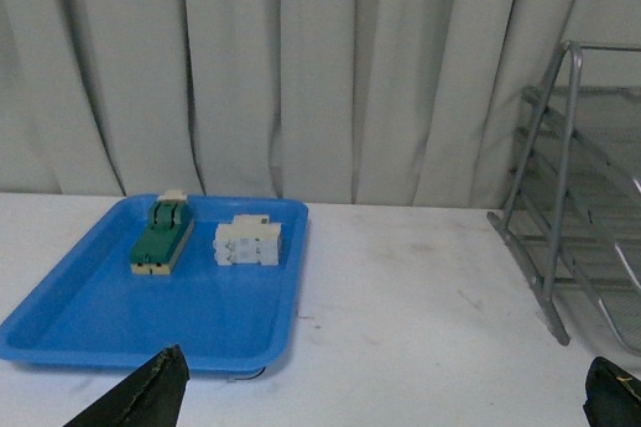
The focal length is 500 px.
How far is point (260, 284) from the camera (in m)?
0.56
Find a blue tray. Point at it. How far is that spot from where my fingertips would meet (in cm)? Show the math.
Where the fingertips would meet: pixel (377, 353), depth ≈ 10.2 cm
Blue tray: pixel (93, 314), depth ≈ 50.9 cm
Forward = object depth − fingertip depth = 50.9 − 10.2 = 40.7 cm
Right of the fingertips ≈ -25.8 cm
Down from the fingertips ≈ 4.7 cm
Total distance = √(forward² + right² + down²) = √(40.7² + (-25.8)² + 4.7²) = 48.4 cm
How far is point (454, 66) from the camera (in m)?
0.61
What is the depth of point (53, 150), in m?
0.68
